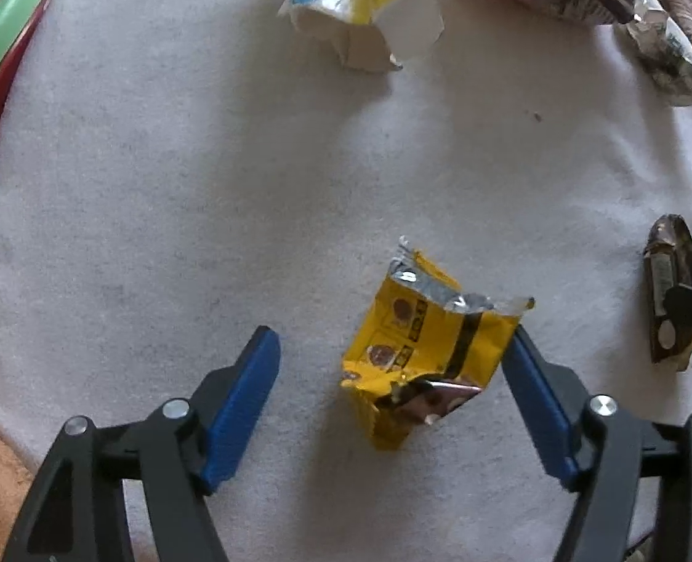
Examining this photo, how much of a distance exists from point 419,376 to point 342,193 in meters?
0.072

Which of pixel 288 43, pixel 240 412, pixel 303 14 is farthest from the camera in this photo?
pixel 288 43

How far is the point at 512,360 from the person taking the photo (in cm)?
10.4

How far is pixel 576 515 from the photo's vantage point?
50 mm

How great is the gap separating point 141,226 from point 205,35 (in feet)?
0.294

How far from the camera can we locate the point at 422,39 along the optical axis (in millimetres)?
118

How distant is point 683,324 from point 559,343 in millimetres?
71

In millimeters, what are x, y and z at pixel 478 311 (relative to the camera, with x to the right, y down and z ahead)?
(37, 9, 102)

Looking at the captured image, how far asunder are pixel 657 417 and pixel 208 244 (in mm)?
246

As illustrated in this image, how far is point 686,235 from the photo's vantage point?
0.139 meters

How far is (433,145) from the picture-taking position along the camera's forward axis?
0.483 feet

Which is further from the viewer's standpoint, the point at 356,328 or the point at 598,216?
the point at 598,216

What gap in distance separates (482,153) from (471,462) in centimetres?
13.1

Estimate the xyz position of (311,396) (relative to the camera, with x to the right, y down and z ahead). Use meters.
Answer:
(-0.013, 0.040, 0.129)

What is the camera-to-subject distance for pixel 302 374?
0.423 feet

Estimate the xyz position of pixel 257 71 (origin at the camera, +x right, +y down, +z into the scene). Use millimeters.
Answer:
(-39, -85, 138)

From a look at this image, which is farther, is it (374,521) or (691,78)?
(691,78)

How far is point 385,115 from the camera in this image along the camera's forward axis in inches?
5.72

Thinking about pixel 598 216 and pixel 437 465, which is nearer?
pixel 437 465

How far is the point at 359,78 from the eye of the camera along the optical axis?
145mm

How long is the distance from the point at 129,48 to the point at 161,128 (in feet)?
0.171

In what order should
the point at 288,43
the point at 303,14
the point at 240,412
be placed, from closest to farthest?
the point at 240,412
the point at 303,14
the point at 288,43

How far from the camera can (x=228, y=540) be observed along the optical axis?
115mm
